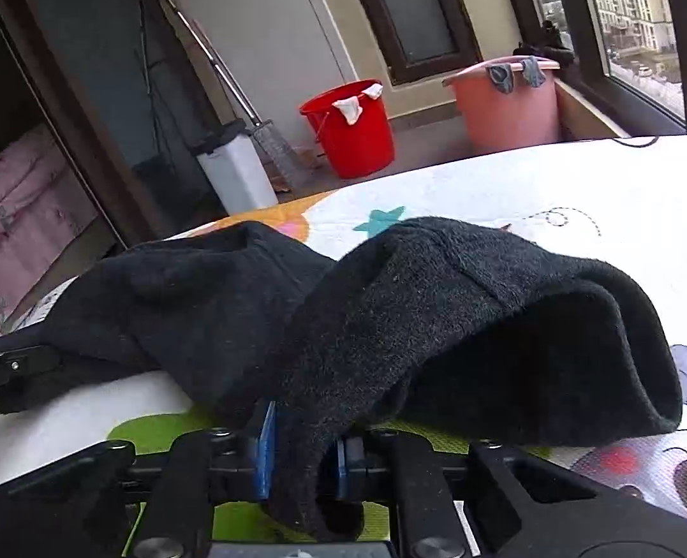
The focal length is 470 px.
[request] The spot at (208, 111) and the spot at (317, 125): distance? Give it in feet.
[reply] Roughly 2.2 ft
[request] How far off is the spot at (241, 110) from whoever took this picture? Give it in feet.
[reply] Roughly 6.8 ft
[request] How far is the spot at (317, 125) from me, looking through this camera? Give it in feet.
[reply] Roughly 5.9 ft
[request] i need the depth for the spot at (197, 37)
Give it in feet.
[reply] Roughly 6.2 ft
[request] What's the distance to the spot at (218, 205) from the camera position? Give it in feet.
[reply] Roughly 6.7 ft
